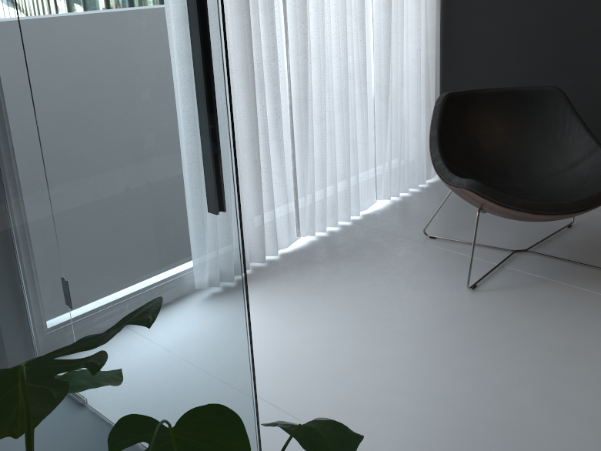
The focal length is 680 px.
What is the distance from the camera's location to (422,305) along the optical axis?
8.82 ft

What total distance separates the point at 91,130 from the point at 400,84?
8.73 ft

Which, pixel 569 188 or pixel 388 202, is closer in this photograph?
pixel 569 188

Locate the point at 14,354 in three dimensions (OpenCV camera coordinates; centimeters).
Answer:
(-45, 20, 111)

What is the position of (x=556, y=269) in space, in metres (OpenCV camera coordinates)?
(1.09, 0.19, 2.90)

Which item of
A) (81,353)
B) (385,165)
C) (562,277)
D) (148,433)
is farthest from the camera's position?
(385,165)

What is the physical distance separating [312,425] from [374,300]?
1742 millimetres

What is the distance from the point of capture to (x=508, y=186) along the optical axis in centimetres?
301

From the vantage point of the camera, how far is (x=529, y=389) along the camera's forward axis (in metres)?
2.17

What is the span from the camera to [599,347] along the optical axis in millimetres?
2351

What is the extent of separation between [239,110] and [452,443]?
1.57 meters

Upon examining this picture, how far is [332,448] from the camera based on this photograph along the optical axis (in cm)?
109

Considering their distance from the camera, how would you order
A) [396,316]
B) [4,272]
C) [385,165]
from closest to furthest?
[4,272] < [396,316] < [385,165]

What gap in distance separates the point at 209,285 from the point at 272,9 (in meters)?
1.72

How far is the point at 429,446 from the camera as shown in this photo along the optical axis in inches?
77.3

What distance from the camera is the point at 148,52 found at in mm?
1150

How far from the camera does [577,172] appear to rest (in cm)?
295

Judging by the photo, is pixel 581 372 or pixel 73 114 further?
pixel 581 372

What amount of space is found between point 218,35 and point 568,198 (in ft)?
6.67

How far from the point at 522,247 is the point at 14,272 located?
2.52 metres

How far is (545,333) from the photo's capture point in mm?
2452

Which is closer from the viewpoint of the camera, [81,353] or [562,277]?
[81,353]

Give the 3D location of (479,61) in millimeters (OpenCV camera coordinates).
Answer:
(985, -900, 3657)
